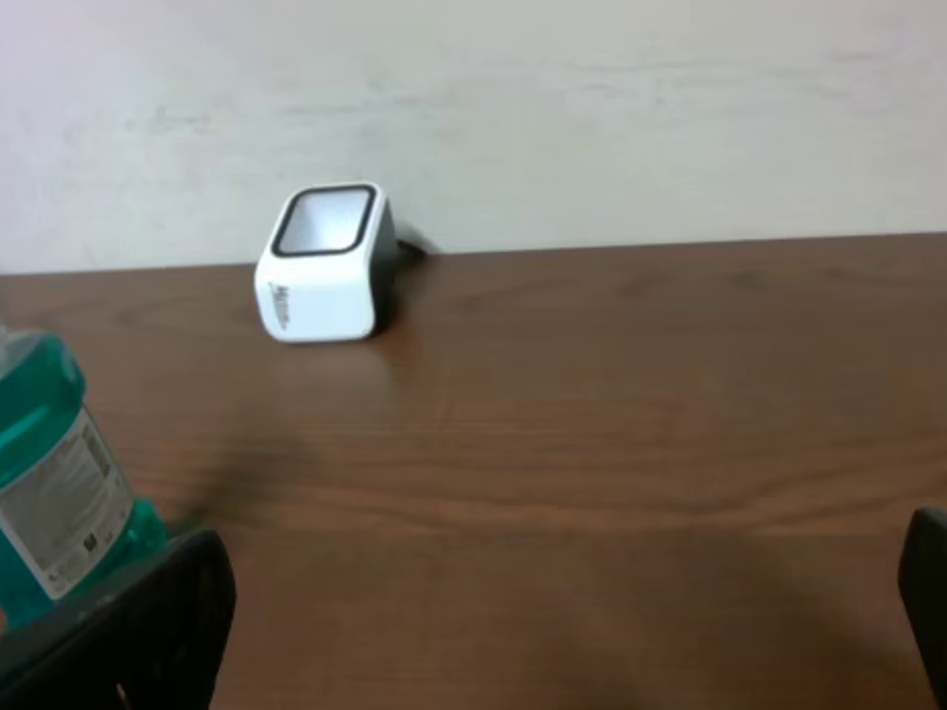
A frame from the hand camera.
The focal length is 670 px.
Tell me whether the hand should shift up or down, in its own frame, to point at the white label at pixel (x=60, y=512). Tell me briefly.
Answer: Move down.
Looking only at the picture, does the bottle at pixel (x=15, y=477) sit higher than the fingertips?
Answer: Yes.
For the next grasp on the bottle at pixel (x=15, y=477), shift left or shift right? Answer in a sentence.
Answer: The lateral correction needed for the bottle at pixel (x=15, y=477) is to the left.
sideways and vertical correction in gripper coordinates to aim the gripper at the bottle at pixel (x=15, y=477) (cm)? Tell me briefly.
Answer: Shift 19.9 centimetres left and 7.6 centimetres down.
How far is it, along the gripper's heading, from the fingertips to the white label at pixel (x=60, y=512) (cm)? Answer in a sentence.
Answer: The forward distance from the fingertips along the gripper's axis to the white label at pixel (x=60, y=512) is 13.5 centimetres.
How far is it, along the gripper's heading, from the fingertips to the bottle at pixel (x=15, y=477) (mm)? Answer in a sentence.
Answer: Depth-wise, along the approach, the bottle at pixel (x=15, y=477) lies in front of the fingers by 126 millimetres.
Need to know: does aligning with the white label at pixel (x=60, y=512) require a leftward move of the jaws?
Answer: yes
